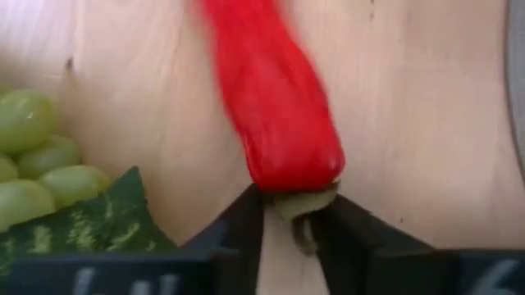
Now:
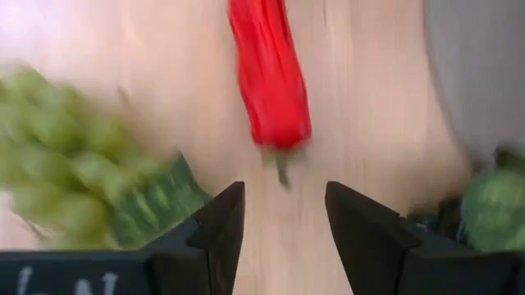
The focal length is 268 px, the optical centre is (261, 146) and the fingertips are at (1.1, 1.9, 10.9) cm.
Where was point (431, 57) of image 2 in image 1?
[508, 87]
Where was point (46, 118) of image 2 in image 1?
out of view
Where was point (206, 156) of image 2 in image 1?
[176, 180]
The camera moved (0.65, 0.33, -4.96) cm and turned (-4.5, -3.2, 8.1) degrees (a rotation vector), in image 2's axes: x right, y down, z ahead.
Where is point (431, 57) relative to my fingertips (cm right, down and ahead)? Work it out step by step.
In image 1: (508, 87)
Lens distortion: small
Corrected for the turn = (508, 87) rotated by (4.5, 3.2, -8.1) degrees = (531, 22)
Disparity in x = 531 - 431 = 100 px
Pixels from centre = 531 - 261 = 270 px
Depth = (focal length · move right - pixels from centre · move ahead) / disparity = (268 · 0.65 - 270 · (-4.96)) / 100 = (174.2 - (-1339.2)) / 100 = 1513.4 / 100 = 15.1 cm
Right of the camera = (x - centre x) · depth / focal length = (431 - 261) · 15.1 / 268 = 9.6 cm
Down from the camera = (y - centre y) · depth / focal length = (57 - 146) · 15.1 / 268 = -5.0 cm
Offset = (right, down, depth) - fingertips = (9.6, -5.0, 15.1) - (1.1, 1.9, 10.9) = (8.5, -6.9, 4.2) cm
Would the fingertips close on that exact spot? no
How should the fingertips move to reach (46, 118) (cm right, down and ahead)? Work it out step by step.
In image 1: out of view, so can't triangulate
Estimated depth ≈ 12.1 cm
Right of the camera ≈ -9.9 cm
Down from the camera ≈ -1.3 cm
Offset = (right, down, depth) - fingertips = (-9.9, -1.3, 12.1) - (1.1, 1.9, 10.9) = (-11.0, -3.2, 1.2) cm
Would the fingertips close on that exact spot? no
